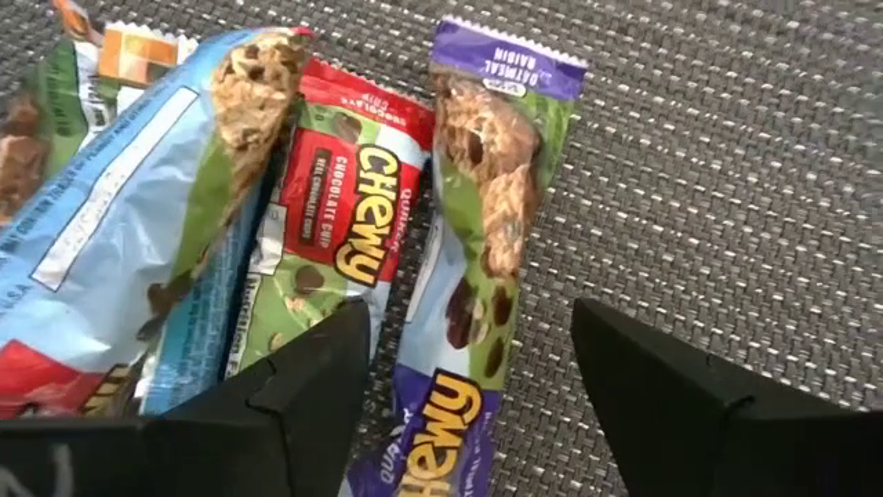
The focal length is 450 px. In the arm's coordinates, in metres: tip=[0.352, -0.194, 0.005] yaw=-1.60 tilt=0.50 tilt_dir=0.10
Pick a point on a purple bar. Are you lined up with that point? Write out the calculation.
Purple bar: pixel (498, 57)
Where the gripper would land: (482, 323)
Error right in the picture ≈ 0.005 m
Error up in the picture ≈ 0.069 m
Picture right, in the arm's axes = (cos(yaw), sin(yaw)) = (cos(-1.60), sin(-1.60)) = (-0.029, -1.000)
Picture up, in the arm's axes = (-sin(yaw), cos(yaw)) = (1.000, -0.029)
Move = error right · picture right + error up · picture up = 0.005 · (-0.029, -1.000) + 0.069 · (1.000, -0.029) = (0.069, -0.007) m
Target = tip + move = (0.352, -0.194) + (0.069, -0.007) = (0.421, -0.201) m
Distance to move = √(0.069² + (-0.007)²) = 0.069 m
Lined up (within 0.02 m)? 0.069 ≥ 0.02, so no
